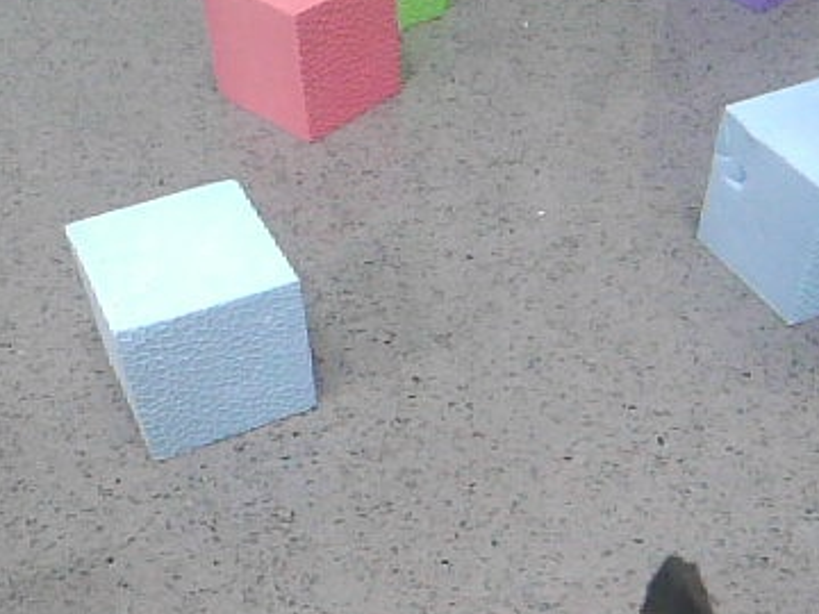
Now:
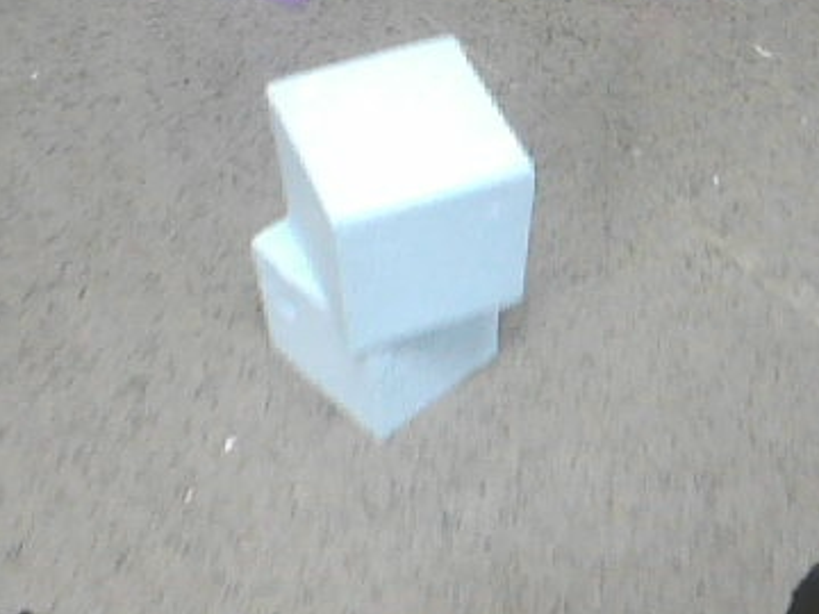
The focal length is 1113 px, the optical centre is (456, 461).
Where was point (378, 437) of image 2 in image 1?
[786, 323]
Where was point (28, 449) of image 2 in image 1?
[470, 268]
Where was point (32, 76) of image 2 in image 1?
[524, 23]
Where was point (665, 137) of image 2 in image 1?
out of view
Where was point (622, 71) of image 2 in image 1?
out of view
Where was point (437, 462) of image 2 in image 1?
out of view
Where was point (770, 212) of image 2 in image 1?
out of view
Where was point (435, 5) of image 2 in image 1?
out of view
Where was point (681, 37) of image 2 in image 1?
out of view
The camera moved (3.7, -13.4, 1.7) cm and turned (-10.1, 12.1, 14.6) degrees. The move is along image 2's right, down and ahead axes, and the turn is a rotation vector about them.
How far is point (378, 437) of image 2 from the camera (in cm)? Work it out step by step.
Match in image 1: (786, 323)
Lens distortion: small
Without the rotation = (786, 323) rotated by (10.1, -12.1, -14.6) degrees = (482, 76)
Shift in y = 76 - 437 = -361 px
Pixels from centre = 76 - 461 = -385 px
Depth = (focal length * move down - pixels from centre * move ahead) / shift = (1113 * (-13.4) - (-385) * 1.7) / (-361) = (-14914.2 - (-654.5)) / (-361) = -14259.7 / (-361) = 39.5 cm
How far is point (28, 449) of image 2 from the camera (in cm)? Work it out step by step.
Match in image 1: (470, 268)
Lens distortion: small
Without the rotation = (470, 268) rotated by (10.1, -12.1, -14.6) degrees = (149, 85)
Shift in y = 85 - 449 = -364 px
Pixels from centre = 85 - 461 = -376 px
Depth = (focal length * move down - pixels from centre * move ahead) / shift = (1113 * (-13.4) - (-376) * 1.7) / (-364) = (-14914.2 - (-639.2)) / (-364) = -14275 / (-364) = 39.2 cm
